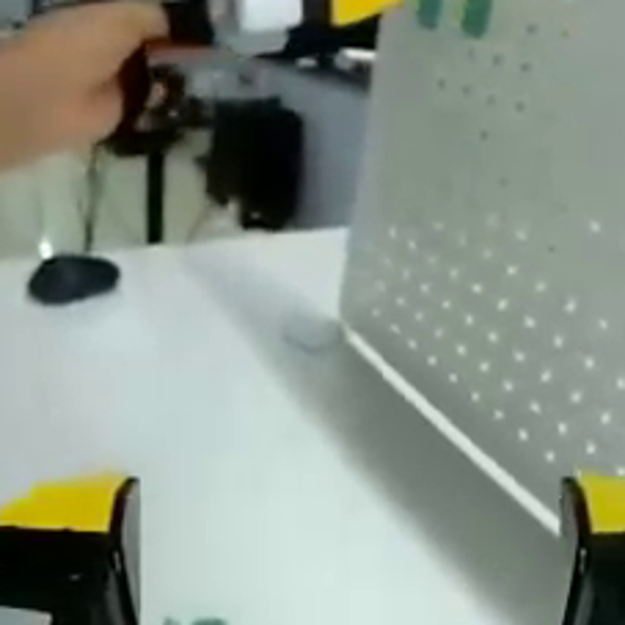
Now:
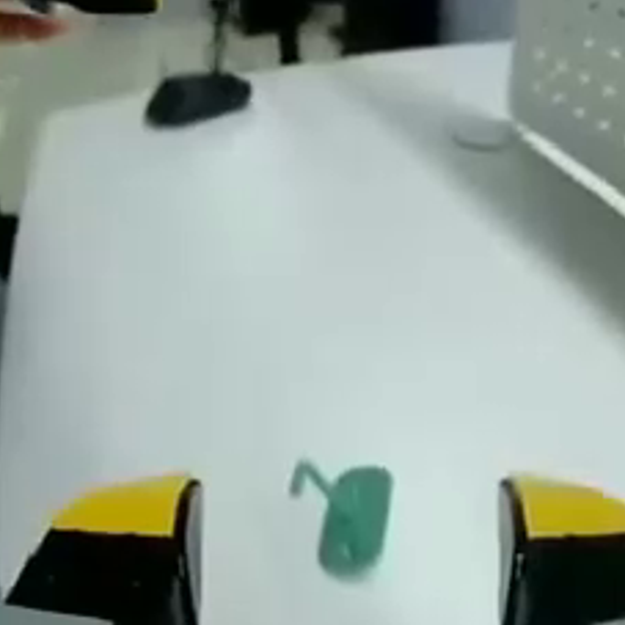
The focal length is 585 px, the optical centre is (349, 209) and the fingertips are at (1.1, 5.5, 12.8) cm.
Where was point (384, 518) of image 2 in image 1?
out of view
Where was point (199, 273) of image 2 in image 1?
[78, 454]
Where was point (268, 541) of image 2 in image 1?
out of view
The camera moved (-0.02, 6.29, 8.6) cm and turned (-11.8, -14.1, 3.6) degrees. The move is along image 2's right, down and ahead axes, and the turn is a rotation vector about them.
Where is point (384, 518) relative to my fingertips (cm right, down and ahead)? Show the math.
Same point in image 1: out of view, so can't triangulate
Depth ≈ 18.2 cm
Right of the camera ≈ 1.2 cm
Down from the camera ≈ 10.7 cm
From the fingertips = (right, down, depth) − fingertips = (1.2, 10.7, 18.2) − (1.1, 5.5, 12.8) = (0.1, 5.2, 5.4) cm
Is that point where the fingertips would close? no
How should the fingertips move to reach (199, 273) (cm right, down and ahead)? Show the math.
Same point in image 1: (78, 454)
Lens distortion: too large to triangulate
Depth ≈ 31.7 cm
Right of the camera ≈ -8.3 cm
Down from the camera ≈ 3.6 cm
From the fingertips = (right, down, depth) − fingertips = (-8.3, 3.6, 31.7) − (1.1, 5.5, 12.8) = (-9.4, -1.9, 18.9) cm
Is that point where the fingertips would close? no
